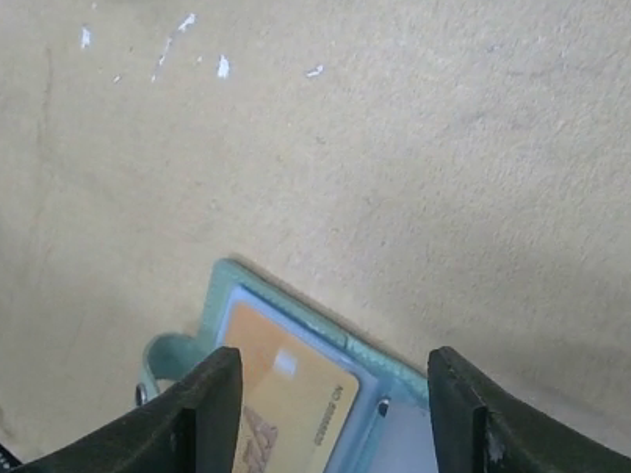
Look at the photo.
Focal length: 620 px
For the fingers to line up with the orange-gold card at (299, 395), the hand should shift 1.3 centimeters left.
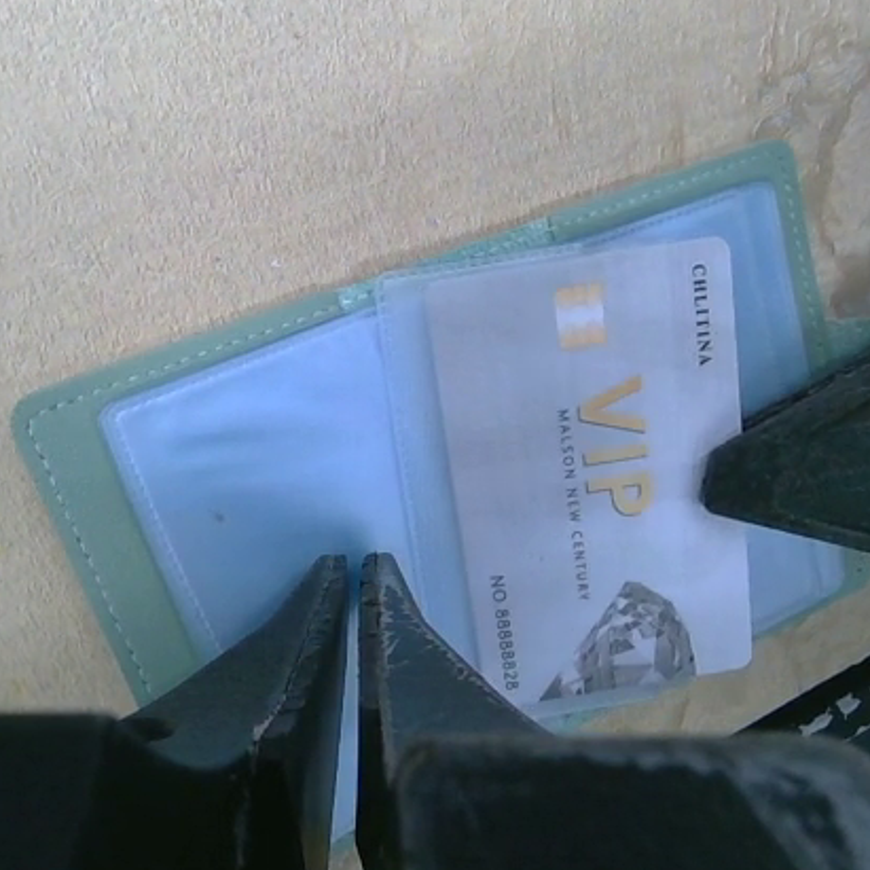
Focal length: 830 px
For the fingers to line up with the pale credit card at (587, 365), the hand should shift 4.3 centimeters right.
